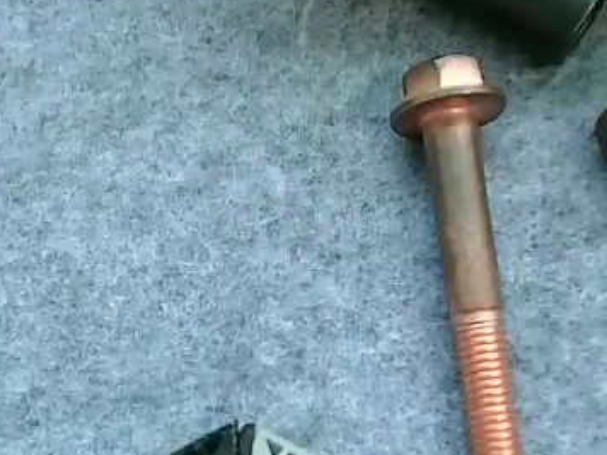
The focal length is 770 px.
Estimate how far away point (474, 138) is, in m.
0.135
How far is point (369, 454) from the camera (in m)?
0.138
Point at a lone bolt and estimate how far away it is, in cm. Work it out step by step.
Position in the image: (466, 261)
Edge pixels: (444, 56), (464, 409)
Size in pixels = sqrt((464 - 444)^2 + (409 - 56)^2) = 354 px
True size: about 6.1 cm
Distance from the camera = focal length * true size / size in pixels = 770 * 6.1 / 354 = 13.3 cm
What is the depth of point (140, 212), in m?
0.150
